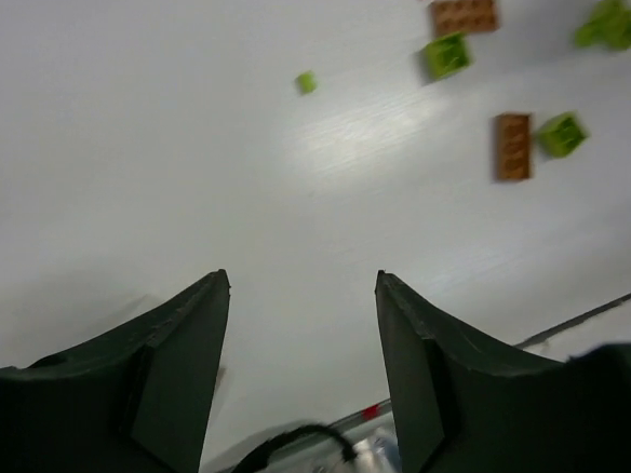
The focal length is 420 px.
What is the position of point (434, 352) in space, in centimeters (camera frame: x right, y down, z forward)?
(2.2, 2.1, 7.8)

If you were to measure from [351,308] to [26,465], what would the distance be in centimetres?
35.0

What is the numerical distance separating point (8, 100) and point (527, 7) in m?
0.469

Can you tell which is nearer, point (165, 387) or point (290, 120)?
point (165, 387)

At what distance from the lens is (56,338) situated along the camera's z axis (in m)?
0.351

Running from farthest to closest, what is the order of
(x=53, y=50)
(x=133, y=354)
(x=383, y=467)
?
(x=383, y=467)
(x=53, y=50)
(x=133, y=354)

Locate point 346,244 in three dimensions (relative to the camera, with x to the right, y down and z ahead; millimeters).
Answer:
(28, 7, 389)

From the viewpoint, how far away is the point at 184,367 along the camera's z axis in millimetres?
103

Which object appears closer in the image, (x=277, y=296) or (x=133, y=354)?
(x=133, y=354)

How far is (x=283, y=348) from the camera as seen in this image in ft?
1.267

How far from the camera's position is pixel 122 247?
355 millimetres

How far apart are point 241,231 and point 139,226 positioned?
3.32 inches

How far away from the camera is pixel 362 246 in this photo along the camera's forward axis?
0.391 metres

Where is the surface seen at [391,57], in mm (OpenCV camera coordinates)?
(70, -163, 383)

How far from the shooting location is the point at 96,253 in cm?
35.1

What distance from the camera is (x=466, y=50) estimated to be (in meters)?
0.372

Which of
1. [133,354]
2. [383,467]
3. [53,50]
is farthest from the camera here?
[383,467]

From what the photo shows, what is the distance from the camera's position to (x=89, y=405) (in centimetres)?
6.2

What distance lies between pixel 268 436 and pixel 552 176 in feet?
1.229

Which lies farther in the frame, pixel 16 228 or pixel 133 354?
pixel 16 228

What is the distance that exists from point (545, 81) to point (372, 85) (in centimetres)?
17.9

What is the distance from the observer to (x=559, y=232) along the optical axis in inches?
16.80
